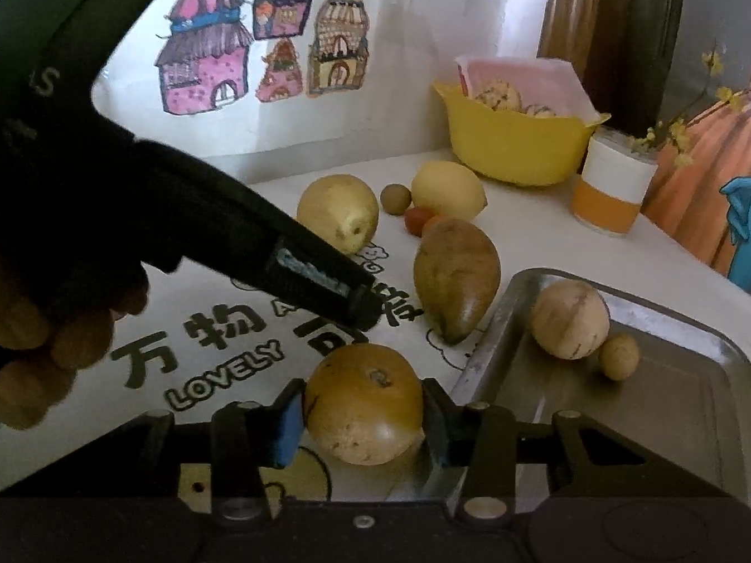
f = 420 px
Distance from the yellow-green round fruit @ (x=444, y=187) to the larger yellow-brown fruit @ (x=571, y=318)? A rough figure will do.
16 cm
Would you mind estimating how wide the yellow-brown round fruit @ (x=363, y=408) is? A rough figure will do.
3 cm
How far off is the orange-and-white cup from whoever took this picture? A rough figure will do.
37 cm
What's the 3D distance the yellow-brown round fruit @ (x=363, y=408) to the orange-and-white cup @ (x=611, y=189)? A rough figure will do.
38 cm
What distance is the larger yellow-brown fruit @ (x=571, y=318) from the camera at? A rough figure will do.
21 cm
